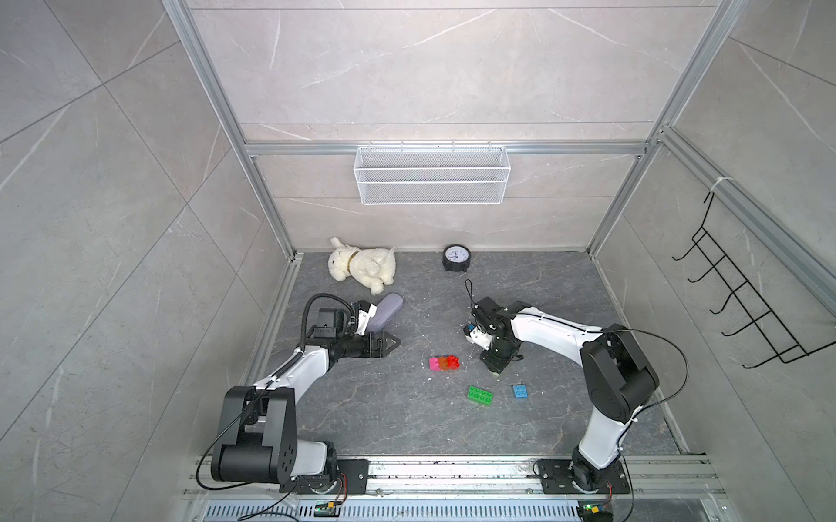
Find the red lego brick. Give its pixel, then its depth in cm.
(453, 362), 90.8 cm
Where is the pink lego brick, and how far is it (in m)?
(433, 363), 0.903 m
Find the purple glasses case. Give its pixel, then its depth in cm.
(387, 305), 103.7 cm
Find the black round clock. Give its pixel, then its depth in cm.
(456, 257), 117.4 cm
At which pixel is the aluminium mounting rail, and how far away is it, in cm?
(403, 489), 74.4 cm
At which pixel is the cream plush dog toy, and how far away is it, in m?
(373, 268), 1.032 m
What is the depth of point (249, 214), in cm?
100.1
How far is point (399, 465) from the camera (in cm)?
78.3
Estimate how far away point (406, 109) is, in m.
0.860
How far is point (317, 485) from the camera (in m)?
0.691
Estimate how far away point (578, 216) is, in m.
1.147
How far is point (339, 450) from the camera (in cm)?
79.1
